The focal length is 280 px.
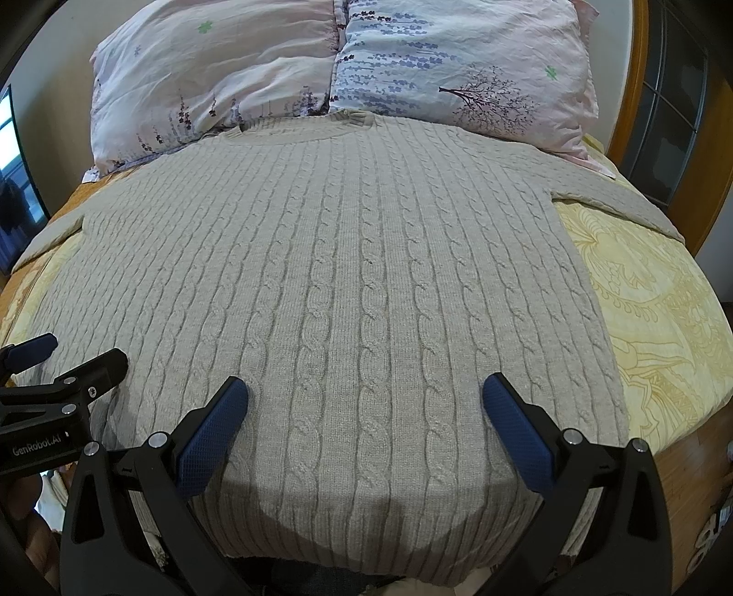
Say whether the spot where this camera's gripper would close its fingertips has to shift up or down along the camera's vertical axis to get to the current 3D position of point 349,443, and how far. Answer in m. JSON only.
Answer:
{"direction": "down", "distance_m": 0.021}

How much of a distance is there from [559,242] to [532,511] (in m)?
0.18

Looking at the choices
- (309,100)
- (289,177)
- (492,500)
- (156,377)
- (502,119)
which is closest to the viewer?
(492,500)

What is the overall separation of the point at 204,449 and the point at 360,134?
0.34 metres

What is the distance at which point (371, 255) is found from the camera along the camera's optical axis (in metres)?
0.16

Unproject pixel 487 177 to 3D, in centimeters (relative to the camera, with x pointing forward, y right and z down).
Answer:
(23.8, 11.8, -11.6)

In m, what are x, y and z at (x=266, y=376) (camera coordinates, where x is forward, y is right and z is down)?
(0.117, -0.045, 0.035)

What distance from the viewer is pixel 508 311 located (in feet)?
0.46

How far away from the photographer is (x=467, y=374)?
0.390 ft

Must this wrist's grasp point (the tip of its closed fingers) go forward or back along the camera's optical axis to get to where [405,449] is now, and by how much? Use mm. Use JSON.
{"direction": "back", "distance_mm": 30}

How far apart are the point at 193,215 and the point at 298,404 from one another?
188 millimetres

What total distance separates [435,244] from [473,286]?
0.125 ft

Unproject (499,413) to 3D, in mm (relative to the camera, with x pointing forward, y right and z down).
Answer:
(95, 52, 45)

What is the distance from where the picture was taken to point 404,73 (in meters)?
0.28

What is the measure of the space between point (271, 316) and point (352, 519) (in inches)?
3.98

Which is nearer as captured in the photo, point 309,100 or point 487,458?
point 487,458

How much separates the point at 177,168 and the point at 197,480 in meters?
0.36

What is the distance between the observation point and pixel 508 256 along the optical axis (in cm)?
16.5

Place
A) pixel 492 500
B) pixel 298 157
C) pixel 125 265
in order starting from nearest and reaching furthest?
pixel 492 500
pixel 125 265
pixel 298 157

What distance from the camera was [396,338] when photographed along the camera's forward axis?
0.13 metres

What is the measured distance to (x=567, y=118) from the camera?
0.912 ft

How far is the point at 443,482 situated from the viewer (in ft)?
0.30

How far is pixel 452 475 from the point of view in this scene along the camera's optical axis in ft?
0.30

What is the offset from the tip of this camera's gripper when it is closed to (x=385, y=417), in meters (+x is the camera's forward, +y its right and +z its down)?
(-0.021, 0.007, 0.013)

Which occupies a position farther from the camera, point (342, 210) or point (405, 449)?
point (342, 210)

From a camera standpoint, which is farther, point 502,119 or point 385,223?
point 502,119

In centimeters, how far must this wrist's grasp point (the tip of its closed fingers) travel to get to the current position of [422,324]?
3.6
